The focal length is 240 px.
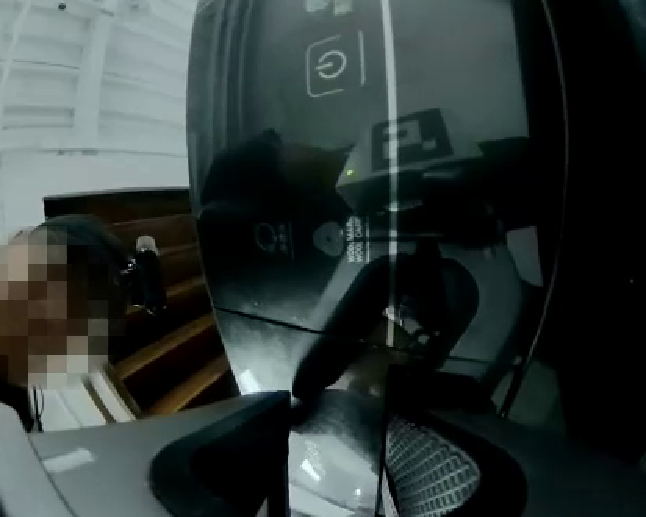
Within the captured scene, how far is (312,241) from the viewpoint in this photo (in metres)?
0.078

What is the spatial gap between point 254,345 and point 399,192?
88 millimetres

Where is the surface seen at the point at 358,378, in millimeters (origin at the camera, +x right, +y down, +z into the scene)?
(13, 45, 80)

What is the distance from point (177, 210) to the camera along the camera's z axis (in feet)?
5.769

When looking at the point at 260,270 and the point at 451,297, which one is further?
the point at 260,270

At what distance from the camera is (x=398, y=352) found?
70 mm

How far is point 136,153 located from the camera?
1260 millimetres

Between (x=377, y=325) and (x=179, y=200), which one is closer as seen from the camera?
(x=377, y=325)

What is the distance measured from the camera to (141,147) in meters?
1.275

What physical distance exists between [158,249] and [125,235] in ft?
0.828

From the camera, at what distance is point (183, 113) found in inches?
69.40

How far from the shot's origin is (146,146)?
51.71 inches

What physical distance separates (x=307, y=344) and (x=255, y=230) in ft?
0.159

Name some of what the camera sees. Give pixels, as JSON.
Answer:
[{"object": "control panel", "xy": [335, 64]}]

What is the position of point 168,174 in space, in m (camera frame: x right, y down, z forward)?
(-1.085, -0.606, 1.485)

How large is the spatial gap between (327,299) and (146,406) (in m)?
1.405

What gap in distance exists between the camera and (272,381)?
10.1cm

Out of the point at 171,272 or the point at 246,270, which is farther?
the point at 171,272
